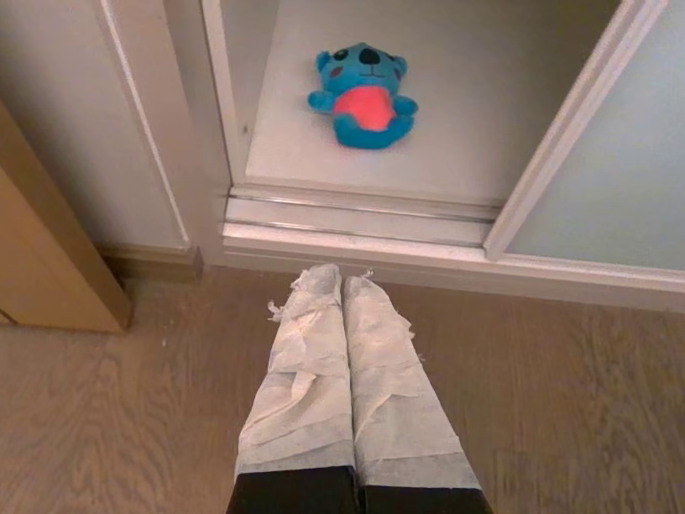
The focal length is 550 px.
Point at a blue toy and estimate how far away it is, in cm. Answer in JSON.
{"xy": [363, 72], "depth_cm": 77.2}
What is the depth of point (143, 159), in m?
0.611
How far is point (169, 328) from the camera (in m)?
0.793
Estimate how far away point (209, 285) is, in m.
0.822
